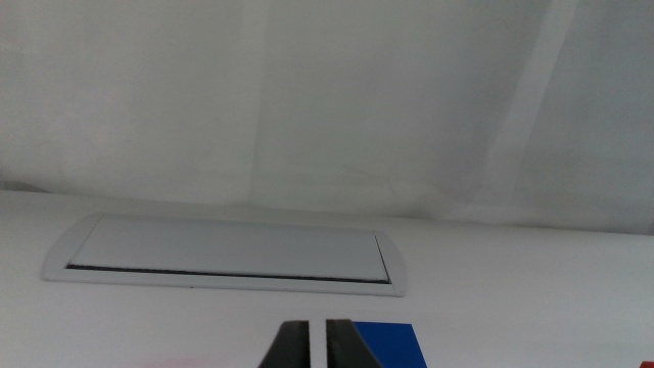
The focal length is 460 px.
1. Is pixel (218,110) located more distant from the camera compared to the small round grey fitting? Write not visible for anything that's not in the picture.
not visible
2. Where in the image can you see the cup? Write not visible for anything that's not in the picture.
not visible
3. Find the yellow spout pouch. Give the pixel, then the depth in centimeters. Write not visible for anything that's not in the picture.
not visible
4. Where in the image can you see a blue cube? Write not visible for anything that's not in the picture.
(383,346)
